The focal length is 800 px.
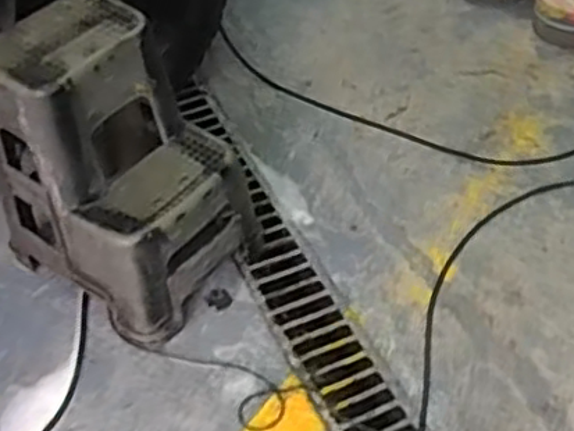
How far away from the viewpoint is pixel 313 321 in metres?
2.029

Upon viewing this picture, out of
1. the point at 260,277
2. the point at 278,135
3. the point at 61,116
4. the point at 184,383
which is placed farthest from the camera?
the point at 278,135

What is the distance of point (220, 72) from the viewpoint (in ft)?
8.935

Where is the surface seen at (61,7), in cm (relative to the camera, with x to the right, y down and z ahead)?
(-49.1, -45.5, 178.9)

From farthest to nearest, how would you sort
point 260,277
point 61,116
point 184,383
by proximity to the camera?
point 260,277, point 184,383, point 61,116

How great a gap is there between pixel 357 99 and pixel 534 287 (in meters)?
0.903

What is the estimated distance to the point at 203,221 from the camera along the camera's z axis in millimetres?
1901

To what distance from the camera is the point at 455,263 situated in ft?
6.985

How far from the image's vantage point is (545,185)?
229.5 centimetres

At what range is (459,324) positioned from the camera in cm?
199.4

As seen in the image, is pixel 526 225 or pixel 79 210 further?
pixel 526 225

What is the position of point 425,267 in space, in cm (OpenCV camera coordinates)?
(37.1, 13.9, 211.7)

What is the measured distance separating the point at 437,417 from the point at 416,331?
24.8 centimetres

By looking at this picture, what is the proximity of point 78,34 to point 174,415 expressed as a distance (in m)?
0.876

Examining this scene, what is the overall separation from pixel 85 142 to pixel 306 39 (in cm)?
131.7

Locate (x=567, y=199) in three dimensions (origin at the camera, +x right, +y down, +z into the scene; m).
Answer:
(0.809, -0.046, 2.255)

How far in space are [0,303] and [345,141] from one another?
1096mm

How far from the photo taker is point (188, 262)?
1910 mm

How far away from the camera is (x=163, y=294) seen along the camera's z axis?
185.7cm

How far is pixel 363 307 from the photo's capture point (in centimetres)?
205.5

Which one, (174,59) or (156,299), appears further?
(174,59)

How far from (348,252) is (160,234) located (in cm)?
58.7

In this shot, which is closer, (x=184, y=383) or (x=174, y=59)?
(x=184, y=383)
